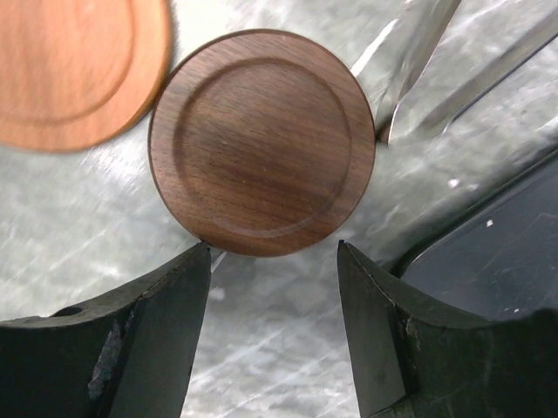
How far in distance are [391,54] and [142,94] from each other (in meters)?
0.10

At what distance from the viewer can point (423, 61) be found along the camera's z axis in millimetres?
139

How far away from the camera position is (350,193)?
145 millimetres

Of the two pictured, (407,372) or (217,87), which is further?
(217,87)

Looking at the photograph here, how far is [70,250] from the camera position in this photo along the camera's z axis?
143mm

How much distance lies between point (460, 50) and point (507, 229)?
0.09 metres

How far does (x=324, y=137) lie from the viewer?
137 mm

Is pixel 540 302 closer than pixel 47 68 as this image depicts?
No

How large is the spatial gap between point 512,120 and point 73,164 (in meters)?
0.19

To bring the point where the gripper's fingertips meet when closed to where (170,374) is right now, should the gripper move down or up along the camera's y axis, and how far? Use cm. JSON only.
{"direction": "down", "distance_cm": 3.0}

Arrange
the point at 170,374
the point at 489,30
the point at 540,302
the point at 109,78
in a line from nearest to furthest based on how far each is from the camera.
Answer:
the point at 170,374
the point at 109,78
the point at 489,30
the point at 540,302

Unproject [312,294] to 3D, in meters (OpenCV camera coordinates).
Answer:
(0.013, 0.043, 0.167)

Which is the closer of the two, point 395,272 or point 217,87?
point 217,87

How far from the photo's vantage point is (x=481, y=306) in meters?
0.18

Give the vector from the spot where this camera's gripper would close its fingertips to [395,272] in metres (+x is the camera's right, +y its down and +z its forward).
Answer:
(0.058, 0.013, 0.015)

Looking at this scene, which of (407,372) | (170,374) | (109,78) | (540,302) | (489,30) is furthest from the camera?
(540,302)

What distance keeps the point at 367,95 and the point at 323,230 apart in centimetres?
5.9

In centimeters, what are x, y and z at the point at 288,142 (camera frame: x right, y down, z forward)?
(0.1, -2.6, 13.6)

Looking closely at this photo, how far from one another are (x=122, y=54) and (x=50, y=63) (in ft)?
0.08

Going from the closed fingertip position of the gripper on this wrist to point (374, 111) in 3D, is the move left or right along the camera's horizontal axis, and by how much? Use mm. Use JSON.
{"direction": "right", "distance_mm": 42}

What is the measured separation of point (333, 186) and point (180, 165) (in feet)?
0.20

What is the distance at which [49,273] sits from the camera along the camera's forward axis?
145 millimetres

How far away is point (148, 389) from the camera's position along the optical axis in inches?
3.31

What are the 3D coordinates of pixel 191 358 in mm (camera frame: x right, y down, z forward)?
(-33, 53, 120)

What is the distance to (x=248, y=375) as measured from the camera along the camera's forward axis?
17.8 centimetres

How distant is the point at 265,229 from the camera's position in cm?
14.5

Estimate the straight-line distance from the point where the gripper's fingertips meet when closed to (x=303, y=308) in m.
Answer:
0.04
